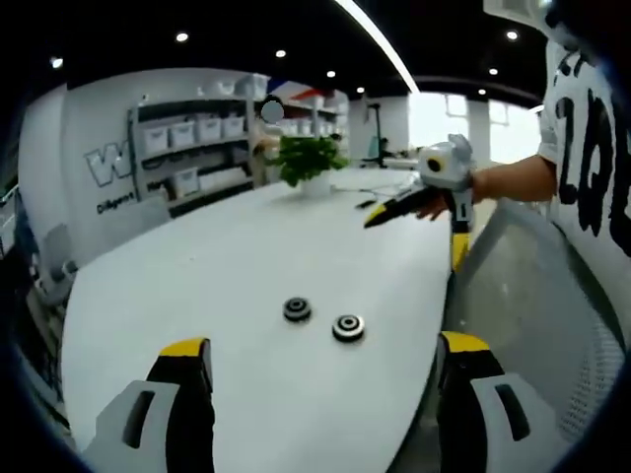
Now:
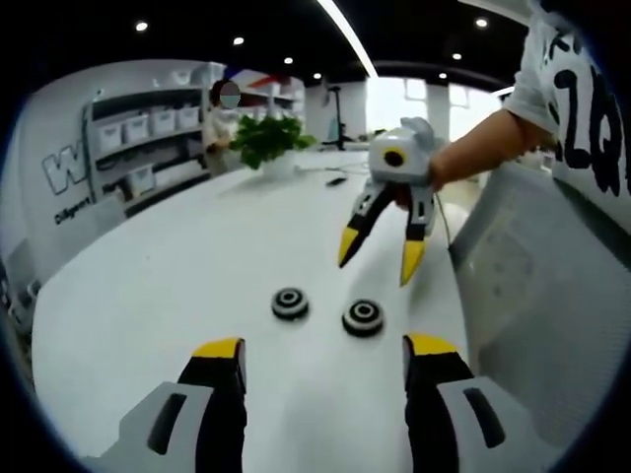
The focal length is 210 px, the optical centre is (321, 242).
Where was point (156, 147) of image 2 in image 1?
[201, 151]
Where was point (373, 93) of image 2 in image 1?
[415, 108]
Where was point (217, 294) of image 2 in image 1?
[244, 295]
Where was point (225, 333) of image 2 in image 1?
[245, 325]
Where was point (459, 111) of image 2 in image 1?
[499, 129]
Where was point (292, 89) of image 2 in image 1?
[336, 102]
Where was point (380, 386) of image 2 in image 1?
[346, 382]
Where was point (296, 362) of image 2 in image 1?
[291, 352]
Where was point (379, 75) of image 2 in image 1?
[420, 90]
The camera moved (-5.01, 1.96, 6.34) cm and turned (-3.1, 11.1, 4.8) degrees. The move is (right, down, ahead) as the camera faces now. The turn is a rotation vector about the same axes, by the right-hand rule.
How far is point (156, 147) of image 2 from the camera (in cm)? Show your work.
In image 1: (201, 151)
Lens distortion: too large to triangulate
Estimated depth: about 174.0 cm
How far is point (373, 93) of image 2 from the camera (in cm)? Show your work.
In image 1: (415, 108)
Lens distortion: too large to triangulate
Estimated depth: about 386.9 cm
